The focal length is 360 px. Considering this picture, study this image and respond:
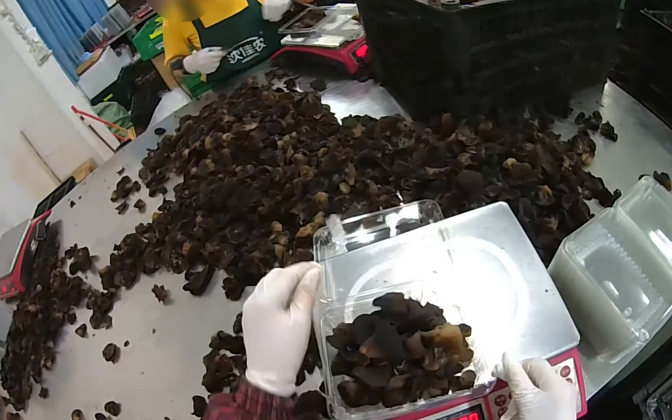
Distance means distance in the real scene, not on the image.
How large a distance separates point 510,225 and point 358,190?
0.953 ft

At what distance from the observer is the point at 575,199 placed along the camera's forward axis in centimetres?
51.2

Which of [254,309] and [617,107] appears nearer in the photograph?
[254,309]

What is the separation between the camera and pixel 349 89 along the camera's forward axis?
94.5 cm

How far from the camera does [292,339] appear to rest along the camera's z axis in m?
0.299

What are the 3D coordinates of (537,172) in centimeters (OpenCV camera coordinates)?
(35.2, -7.8, 55.8)

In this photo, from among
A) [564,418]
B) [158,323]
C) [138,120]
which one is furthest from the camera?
[138,120]

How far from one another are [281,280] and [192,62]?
40.87 inches

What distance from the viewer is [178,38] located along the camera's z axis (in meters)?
1.106

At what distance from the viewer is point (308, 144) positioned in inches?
28.76

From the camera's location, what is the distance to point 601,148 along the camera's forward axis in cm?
59.9

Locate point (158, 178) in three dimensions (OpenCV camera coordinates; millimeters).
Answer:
(-482, -100, 891)

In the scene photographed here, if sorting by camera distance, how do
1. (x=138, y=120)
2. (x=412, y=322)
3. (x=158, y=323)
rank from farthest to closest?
1. (x=138, y=120)
2. (x=158, y=323)
3. (x=412, y=322)

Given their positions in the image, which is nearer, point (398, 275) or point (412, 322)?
point (412, 322)

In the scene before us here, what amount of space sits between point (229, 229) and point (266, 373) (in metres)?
0.409

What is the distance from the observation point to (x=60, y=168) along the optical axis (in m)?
2.158

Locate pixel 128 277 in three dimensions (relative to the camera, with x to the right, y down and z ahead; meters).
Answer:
(-0.481, 0.135, 0.711)

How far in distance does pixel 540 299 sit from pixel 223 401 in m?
0.366

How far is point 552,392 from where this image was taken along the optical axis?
0.791 feet

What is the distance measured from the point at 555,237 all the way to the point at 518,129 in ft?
0.820

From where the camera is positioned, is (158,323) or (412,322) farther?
(158,323)

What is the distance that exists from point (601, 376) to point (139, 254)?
942mm

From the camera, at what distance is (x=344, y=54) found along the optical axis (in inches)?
35.68
